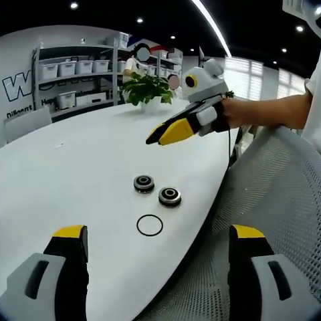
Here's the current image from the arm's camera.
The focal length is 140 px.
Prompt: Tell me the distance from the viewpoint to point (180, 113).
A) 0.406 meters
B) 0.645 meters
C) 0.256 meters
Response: C)

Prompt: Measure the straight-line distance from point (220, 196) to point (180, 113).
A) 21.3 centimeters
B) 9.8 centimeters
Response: A)

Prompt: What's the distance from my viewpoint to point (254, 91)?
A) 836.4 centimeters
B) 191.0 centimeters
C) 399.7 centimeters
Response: C)

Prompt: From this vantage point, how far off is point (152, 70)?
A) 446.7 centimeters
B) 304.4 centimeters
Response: B)

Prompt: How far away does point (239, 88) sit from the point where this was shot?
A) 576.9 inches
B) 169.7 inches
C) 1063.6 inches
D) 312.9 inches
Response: B)

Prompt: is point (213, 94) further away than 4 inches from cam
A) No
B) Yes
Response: B)

